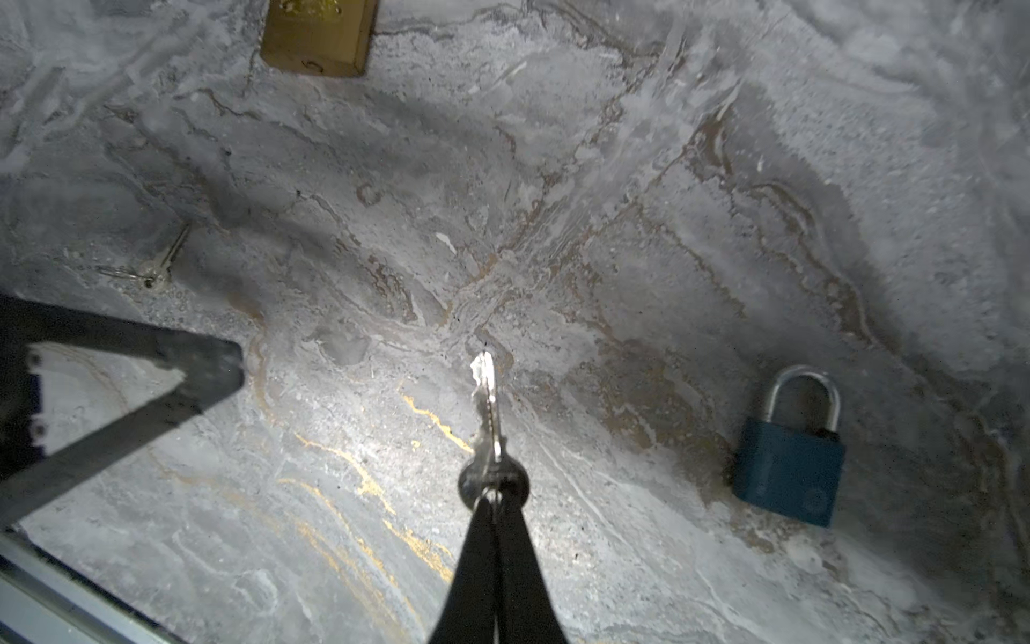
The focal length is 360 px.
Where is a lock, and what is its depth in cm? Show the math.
Position in the image: (788, 466)
Edges: (778, 513), (810, 366)
Apparent size = sqrt((810 - 778)**2 + (513 - 366)**2) = 150 px
Physical size ~ 6.3 cm
Depth = focal length * physical size / apparent size = 360 * 6.3 / 150 = 15.1 cm
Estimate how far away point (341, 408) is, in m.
0.192
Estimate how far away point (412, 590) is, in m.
0.182
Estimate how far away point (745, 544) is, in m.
0.167
